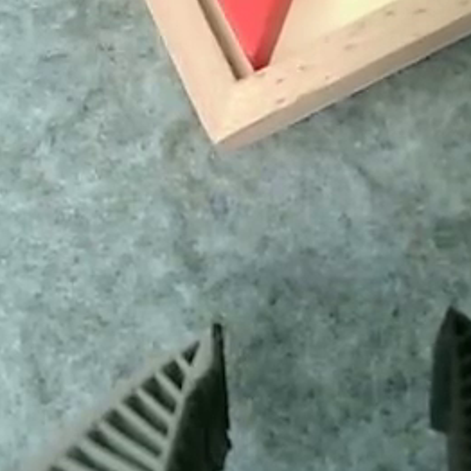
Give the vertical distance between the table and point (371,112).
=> 0 cm
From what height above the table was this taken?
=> 13 cm
